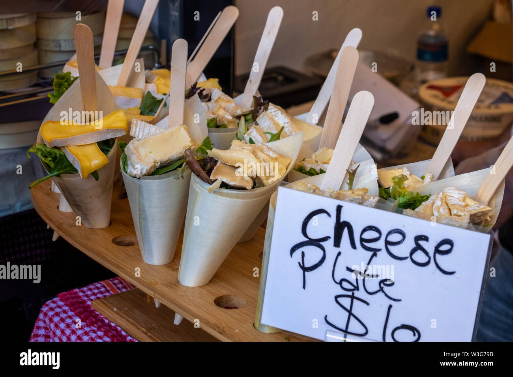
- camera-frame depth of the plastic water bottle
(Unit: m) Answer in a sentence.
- The distance between the lens and the plastic water bottle is 1.78 m.
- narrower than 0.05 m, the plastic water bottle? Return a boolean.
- False
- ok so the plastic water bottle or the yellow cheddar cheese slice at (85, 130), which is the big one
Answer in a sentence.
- Going by longest dimension, the larger of the plastic water bottle and the yellow cheddar cheese slice at (85, 130) is the plastic water bottle.
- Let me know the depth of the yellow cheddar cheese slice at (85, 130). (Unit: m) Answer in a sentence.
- The distance between the lens and the yellow cheddar cheese slice at (85, 130) is 0.77 m.
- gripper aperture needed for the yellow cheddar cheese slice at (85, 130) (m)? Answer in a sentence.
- The width across the yellow cheddar cheese slice at (85, 130) works out to 0.02 m.
